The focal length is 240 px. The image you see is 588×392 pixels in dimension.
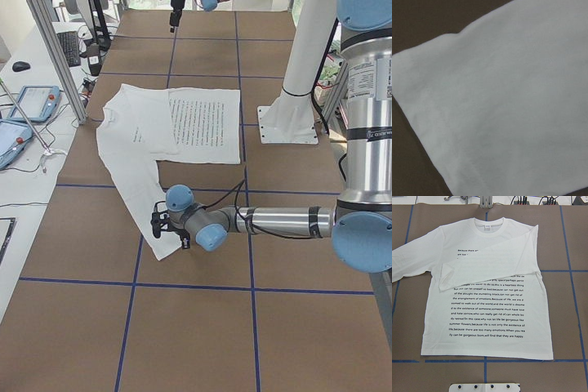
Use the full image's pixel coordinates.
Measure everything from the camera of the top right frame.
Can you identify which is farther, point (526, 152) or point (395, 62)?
point (526, 152)

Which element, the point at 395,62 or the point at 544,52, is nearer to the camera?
the point at 395,62

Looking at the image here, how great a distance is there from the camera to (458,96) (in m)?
0.158

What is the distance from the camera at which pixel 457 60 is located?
156 millimetres

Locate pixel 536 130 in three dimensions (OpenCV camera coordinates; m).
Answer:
(0.032, 0.022, 0.169)

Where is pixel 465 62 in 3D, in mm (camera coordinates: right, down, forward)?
(-16, -24, 158)

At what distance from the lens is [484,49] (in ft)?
0.524

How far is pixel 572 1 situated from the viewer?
0.560ft

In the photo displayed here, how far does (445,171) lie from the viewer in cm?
15.7

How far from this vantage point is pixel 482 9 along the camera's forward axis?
15.9cm

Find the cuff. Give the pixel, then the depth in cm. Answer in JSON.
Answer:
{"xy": [455, 141], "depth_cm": 15.8}

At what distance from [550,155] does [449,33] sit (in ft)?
0.355

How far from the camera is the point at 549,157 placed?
0.563 ft

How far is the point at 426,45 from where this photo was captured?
15.2 centimetres

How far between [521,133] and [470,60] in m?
0.061

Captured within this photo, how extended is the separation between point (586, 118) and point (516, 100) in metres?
0.052

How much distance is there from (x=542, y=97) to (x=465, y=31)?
6.9 centimetres
